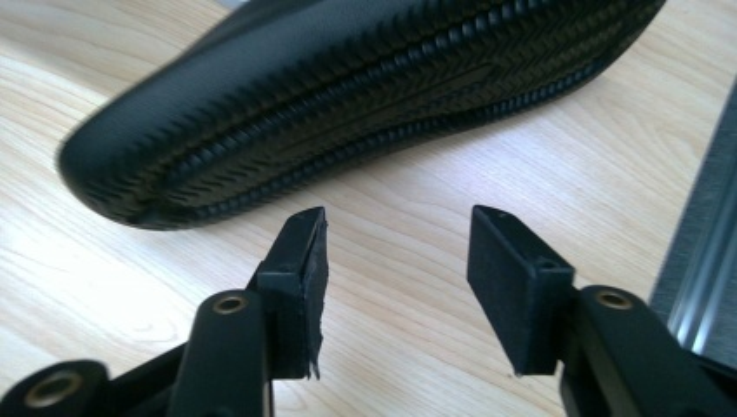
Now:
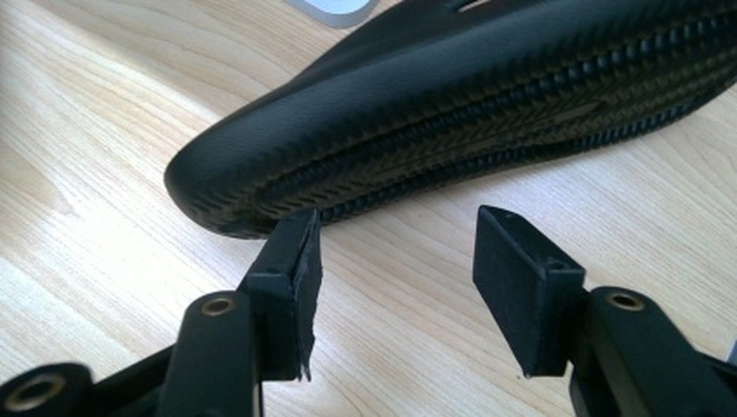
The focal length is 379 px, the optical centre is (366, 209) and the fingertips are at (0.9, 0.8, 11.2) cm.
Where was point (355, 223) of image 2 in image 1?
[279, 207]
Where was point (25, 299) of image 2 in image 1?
out of view
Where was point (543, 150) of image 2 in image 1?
[454, 119]
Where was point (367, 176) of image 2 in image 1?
[271, 155]
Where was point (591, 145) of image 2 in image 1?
[504, 112]
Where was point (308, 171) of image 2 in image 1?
[203, 151]
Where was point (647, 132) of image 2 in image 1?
[558, 97]
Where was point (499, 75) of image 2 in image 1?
[386, 33]
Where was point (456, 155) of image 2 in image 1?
[360, 128]
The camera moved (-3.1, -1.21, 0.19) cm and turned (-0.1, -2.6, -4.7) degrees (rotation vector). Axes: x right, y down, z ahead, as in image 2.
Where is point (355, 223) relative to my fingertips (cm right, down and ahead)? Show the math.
In image 1: (279, 207)
Lens distortion: small
Corrected for the turn = (279, 207) rotated by (0.1, 2.6, 4.7) degrees = (297, 200)
Disparity in x = 297 - 355 = -58 px
Pixels from centre = 297 - 366 = -69 px
Depth = (focal length * move right - pixels from centre * move ahead) / disparity = (379 * (-3.1) - (-69) * 0.19) / (-58) = (-1174.9 - (-13.11)) / (-58) = -1161.79 / (-58) = 20.0 cm
Right of the camera = (x - centre x) * depth / focal length = (355 - 366) * 20.0 / 379 = -0.6 cm
Down from the camera = (y - centre y) * depth / focal length = (223 - 209) * 20.0 / 379 = 0.7 cm
From the fingertips = (right, down, depth) - fingertips = (-0.6, 0.7, 20.0) - (0.9, 0.8, 11.2) = (-1.5, -0.1, 8.8) cm
Is that point where the fingertips would close? no
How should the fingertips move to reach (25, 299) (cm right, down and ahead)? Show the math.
In image 1: out of view, so can't triangulate
Estimated depth: about 19.8 cm
Right of the camera: about -18.1 cm
Down from the camera: about 4.8 cm
From the fingertips = (right, down, depth) - fingertips = (-18.1, 4.8, 19.8) - (0.9, 0.8, 11.2) = (-19.0, 4.0, 8.6) cm
Is that point where the fingertips would close? no
